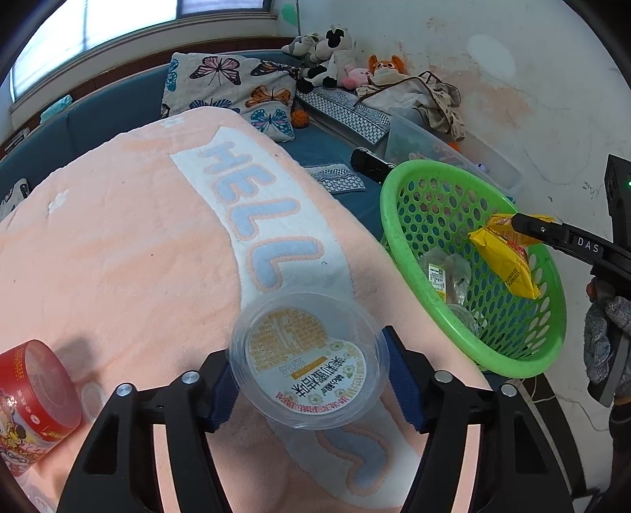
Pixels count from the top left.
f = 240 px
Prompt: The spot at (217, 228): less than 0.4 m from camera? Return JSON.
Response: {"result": true}

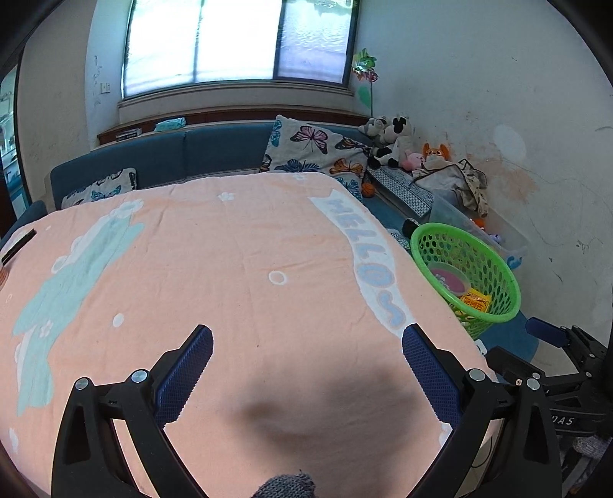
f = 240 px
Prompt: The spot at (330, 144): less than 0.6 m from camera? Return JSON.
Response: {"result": false}

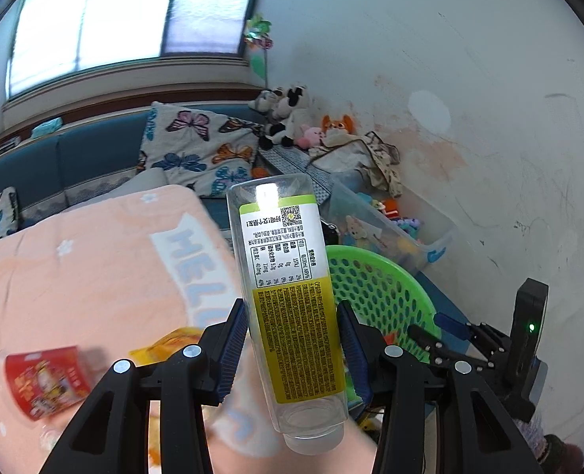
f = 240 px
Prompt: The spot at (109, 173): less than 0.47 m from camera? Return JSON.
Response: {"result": false}

